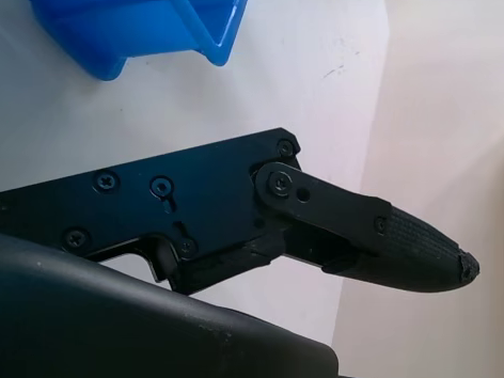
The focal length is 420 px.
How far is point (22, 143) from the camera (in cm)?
17.6
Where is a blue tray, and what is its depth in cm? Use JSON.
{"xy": [105, 24], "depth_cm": 17.4}
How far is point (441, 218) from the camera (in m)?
0.779
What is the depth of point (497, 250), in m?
0.715
